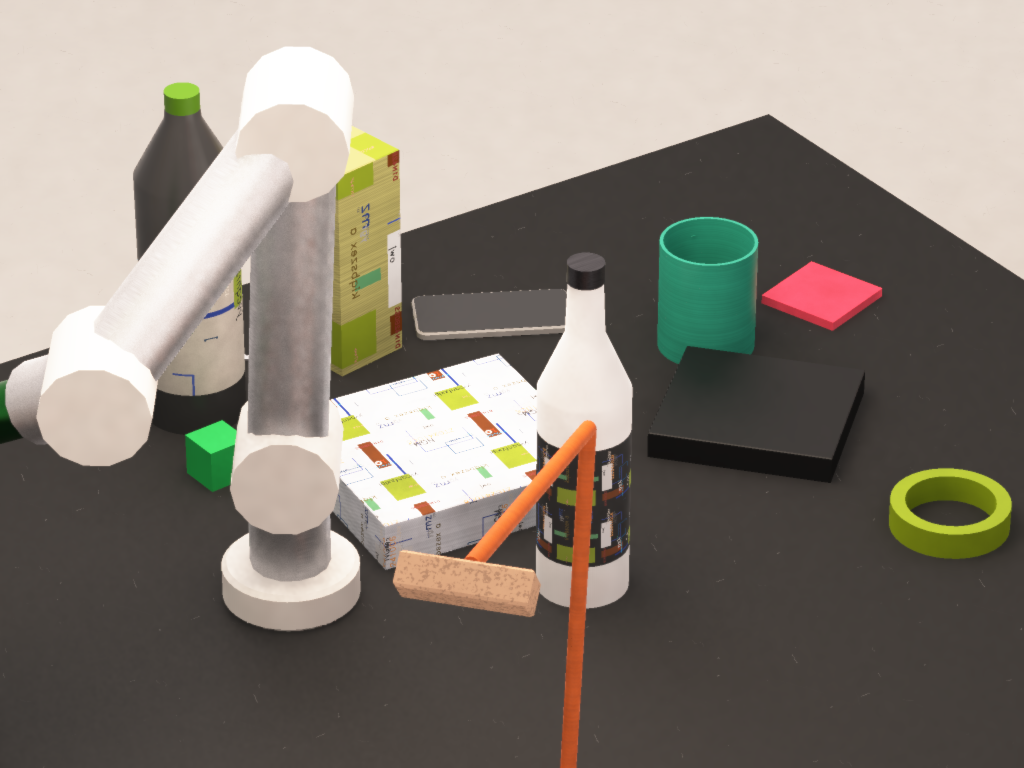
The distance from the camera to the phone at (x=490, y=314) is 12.4ft.
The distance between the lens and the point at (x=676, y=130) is 18.8ft.
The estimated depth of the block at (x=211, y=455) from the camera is 11.6ft.
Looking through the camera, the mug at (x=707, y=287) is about 12.1ft away.
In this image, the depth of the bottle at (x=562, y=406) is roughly 10.9ft.
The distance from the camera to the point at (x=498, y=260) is 12.8ft.
